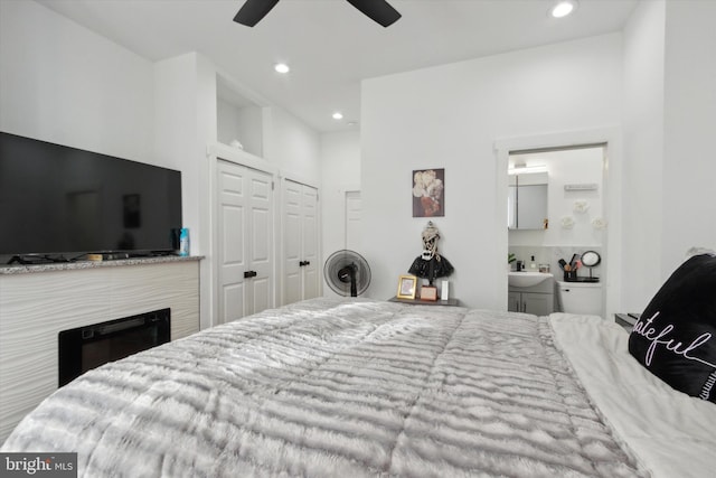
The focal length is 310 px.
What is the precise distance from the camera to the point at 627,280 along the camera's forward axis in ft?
7.41

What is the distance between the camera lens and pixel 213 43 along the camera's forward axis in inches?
101

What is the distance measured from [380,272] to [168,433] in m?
2.54

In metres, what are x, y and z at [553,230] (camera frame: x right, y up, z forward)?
(2.34, 0.11, 3.72)

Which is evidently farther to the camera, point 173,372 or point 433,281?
point 433,281

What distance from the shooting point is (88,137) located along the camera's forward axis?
2443 millimetres

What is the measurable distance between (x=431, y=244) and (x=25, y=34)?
333 centimetres

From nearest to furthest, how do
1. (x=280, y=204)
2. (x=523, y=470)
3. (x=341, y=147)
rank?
(x=523, y=470) → (x=280, y=204) → (x=341, y=147)

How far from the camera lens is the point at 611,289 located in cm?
240

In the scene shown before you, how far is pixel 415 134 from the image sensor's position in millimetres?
2980

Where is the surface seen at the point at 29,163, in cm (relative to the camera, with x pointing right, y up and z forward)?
(-198, 45, 187)

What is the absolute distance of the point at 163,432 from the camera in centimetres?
67

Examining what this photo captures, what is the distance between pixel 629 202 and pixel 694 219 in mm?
605

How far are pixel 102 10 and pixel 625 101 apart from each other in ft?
12.6

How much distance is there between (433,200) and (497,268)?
0.82 meters

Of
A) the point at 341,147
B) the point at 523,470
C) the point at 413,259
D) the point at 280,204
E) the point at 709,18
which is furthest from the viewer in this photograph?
the point at 341,147

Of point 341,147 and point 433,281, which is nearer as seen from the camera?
point 433,281

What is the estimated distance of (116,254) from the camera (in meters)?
2.35

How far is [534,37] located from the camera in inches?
97.8

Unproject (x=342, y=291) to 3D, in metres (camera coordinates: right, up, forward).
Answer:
(-0.15, -0.51, 2.98)

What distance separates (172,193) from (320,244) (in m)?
2.28

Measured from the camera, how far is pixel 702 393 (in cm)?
75

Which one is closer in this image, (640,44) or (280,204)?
(640,44)
